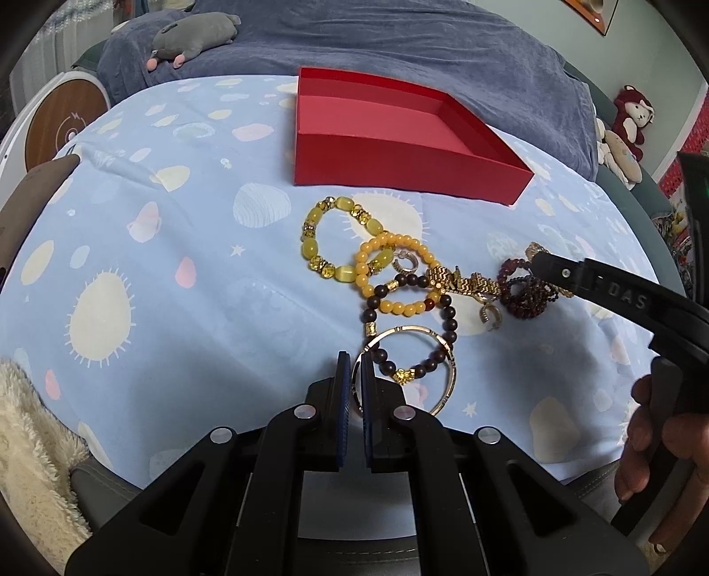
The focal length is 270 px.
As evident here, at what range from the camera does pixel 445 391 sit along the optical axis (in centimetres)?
14.1

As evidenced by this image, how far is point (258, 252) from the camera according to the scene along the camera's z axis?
0.167m

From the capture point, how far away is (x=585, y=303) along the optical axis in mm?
209

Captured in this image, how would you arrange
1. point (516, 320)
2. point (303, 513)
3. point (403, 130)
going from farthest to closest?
point (403, 130) → point (516, 320) → point (303, 513)

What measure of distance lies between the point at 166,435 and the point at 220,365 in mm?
50

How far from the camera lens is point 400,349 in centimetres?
15.1

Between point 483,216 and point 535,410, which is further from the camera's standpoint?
point 483,216

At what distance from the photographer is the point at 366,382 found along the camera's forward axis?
10.2cm

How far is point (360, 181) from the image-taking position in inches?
8.57

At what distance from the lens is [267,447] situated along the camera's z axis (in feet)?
0.199

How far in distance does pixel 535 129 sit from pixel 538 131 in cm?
1.6

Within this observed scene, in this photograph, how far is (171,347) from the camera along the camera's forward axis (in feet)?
0.400

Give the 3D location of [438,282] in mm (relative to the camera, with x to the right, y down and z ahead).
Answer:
(55, -4, 176)

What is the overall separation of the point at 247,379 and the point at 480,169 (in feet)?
0.810

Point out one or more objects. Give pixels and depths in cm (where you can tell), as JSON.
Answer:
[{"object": "empty red box", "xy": [399, 133], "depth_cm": 30.1}, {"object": "dark bead bracelet", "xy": [449, 325]}, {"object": "thin metal bangle", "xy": [453, 375]}, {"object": "fleecy cream fabric", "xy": [31, 452]}]

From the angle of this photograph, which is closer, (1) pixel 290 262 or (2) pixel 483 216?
(1) pixel 290 262

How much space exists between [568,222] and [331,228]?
13.62 inches

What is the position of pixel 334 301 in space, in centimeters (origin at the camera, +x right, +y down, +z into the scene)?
(-1.2, 0.8, 15.9)
